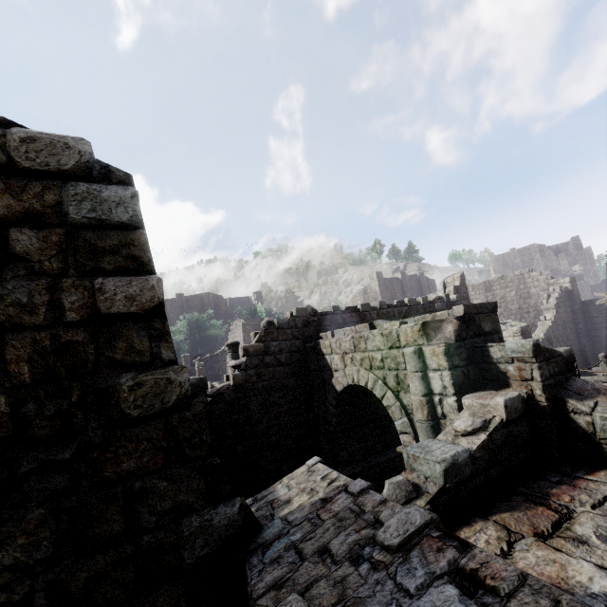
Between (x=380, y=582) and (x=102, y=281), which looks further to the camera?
(x=102, y=281)

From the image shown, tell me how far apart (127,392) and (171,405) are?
407mm

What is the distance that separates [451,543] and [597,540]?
10.4 feet

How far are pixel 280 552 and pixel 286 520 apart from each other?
21.5 inches

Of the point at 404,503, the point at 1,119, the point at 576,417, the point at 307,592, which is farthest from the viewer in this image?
the point at 576,417

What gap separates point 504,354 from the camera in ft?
19.1

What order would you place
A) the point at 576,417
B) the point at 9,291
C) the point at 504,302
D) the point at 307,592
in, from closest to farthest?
the point at 307,592 < the point at 9,291 < the point at 576,417 < the point at 504,302

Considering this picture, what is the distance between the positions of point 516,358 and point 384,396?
2954mm

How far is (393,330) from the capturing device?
716 centimetres

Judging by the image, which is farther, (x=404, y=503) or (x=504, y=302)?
(x=504, y=302)

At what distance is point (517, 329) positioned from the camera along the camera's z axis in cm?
1819

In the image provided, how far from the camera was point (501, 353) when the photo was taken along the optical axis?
19.3 feet

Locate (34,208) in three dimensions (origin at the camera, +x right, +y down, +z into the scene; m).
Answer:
(-2.45, -0.87, 2.76)

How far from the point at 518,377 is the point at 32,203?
7.42 metres

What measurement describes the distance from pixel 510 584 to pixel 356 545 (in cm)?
109

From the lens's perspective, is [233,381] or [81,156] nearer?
[81,156]

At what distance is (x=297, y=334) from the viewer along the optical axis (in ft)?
35.2

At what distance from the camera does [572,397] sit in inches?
208

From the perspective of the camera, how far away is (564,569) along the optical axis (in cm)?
310

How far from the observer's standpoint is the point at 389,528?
2146 mm

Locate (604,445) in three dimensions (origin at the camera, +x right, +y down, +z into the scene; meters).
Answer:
(4.80, 2.26, 4.84)

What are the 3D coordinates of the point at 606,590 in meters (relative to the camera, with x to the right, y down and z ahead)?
(2.80, 2.65, 2.80)

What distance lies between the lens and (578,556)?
3232 millimetres
